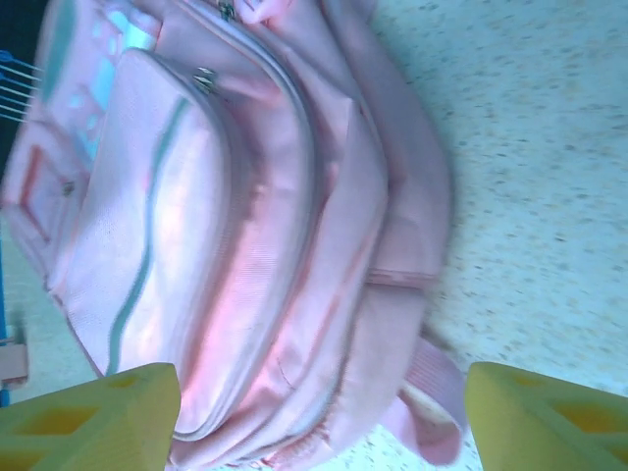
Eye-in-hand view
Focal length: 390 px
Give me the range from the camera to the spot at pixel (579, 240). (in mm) 180 millimeters.
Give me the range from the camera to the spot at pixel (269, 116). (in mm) 185 millimeters.
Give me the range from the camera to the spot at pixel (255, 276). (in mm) 190 millimeters.
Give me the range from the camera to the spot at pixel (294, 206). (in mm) 179 millimeters.
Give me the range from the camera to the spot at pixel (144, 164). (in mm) 208 millimeters.
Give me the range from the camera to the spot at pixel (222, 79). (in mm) 186 millimeters.
